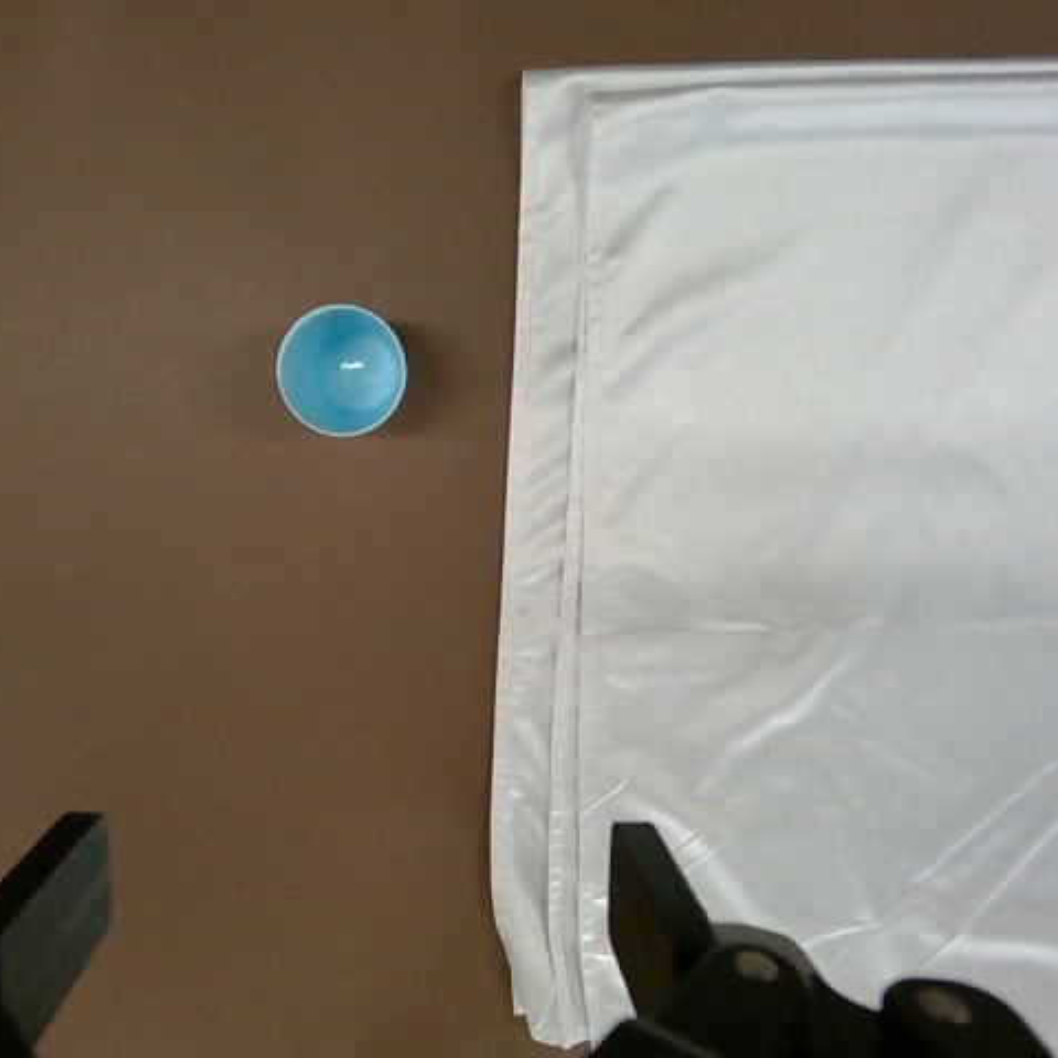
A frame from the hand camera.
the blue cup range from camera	22.1 inches
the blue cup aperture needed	3.3 inches
